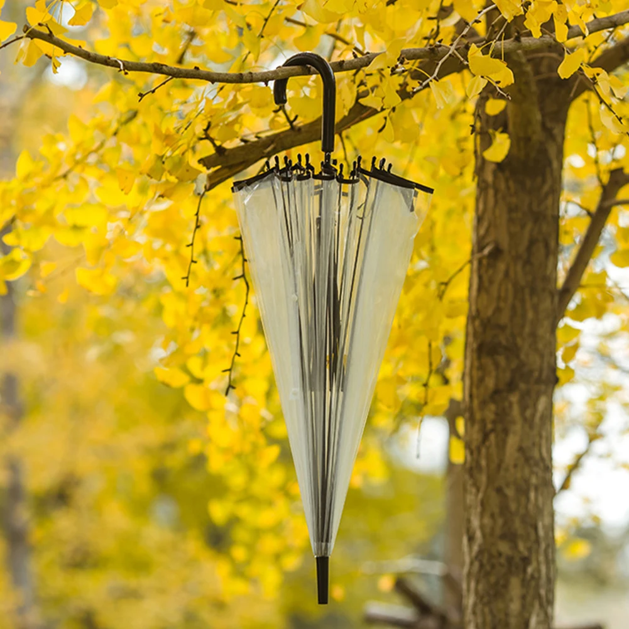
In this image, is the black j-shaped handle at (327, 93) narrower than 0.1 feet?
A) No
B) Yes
A) No

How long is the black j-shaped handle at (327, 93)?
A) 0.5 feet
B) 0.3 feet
A) 0.5 feet

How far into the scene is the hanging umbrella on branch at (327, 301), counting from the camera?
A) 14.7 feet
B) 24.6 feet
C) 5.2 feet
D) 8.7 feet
C) 5.2 feet

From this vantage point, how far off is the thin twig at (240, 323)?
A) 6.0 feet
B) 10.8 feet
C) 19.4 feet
A) 6.0 feet

